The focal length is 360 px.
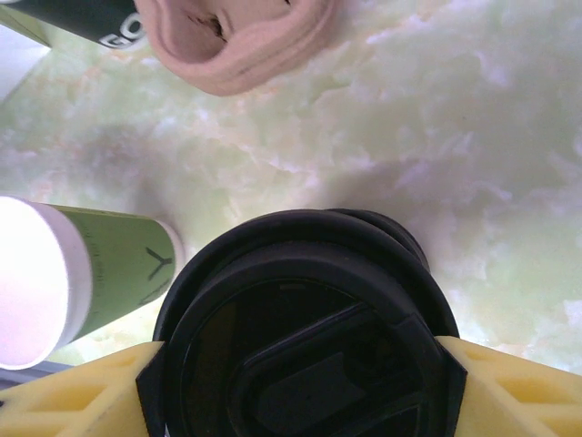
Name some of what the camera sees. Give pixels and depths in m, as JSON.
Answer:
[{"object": "black lid", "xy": [300, 319], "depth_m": 0.085}]

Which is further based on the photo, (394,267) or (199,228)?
(199,228)

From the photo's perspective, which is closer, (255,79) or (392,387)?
(392,387)

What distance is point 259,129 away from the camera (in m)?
0.250

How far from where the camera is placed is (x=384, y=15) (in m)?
0.221

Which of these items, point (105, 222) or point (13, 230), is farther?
point (105, 222)

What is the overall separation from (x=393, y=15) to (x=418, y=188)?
0.356 ft

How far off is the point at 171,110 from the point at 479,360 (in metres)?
0.266

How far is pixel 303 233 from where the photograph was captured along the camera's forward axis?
0.095 m

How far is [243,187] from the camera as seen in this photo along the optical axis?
25.6cm

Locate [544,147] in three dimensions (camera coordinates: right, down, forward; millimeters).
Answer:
(140, -40, 195)

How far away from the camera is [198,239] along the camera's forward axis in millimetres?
269

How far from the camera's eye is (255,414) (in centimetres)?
8.7

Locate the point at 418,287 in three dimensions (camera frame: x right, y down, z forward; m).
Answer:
(0.033, 0.018, 0.093)

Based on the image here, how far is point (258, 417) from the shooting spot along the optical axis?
87mm

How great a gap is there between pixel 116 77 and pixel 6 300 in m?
0.199

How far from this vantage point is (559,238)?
19.4 centimetres

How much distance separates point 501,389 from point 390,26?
0.715 feet
